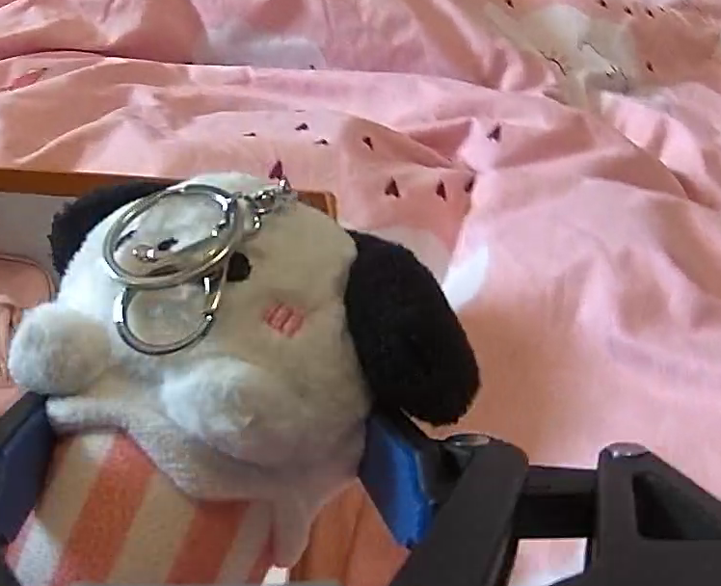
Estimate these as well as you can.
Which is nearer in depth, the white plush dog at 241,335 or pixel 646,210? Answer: The white plush dog at 241,335 sits closer.
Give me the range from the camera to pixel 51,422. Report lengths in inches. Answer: I'd estimate 4.5 inches.
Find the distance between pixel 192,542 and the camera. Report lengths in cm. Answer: Approximately 11.2 centimetres.
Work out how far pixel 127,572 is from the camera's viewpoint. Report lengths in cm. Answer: Close to 10.6 centimetres.
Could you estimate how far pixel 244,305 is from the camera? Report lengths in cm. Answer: Looks like 12.4 centimetres.
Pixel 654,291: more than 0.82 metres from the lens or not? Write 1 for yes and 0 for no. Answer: 0
